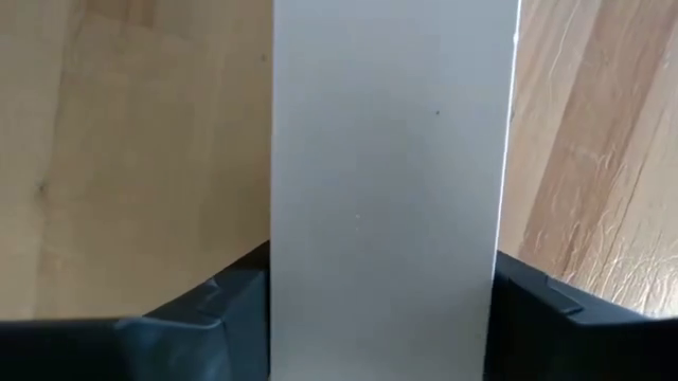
<question>How far off is the spot at (214, 185) from whoever took this picture? [cm]</question>
<answer>About 12.5 centimetres</answer>
<question>Which object has the greater depth, the spot at (581, 92) or the spot at (345, 95)?</question>
<answer>The spot at (581, 92)</answer>
<question>Please tell me the depth of the spot at (474, 211) as seen from the camera. [cm]</question>
<answer>About 7.0 centimetres</answer>
<question>What depth would a depth sensor at the camera report for the spot at (648, 164)? [cm]</question>
<answer>About 13.4 centimetres</answer>
<question>What's the range from the camera to the spot at (118, 248)? [cm]</question>
<answer>About 12.7 centimetres</answer>
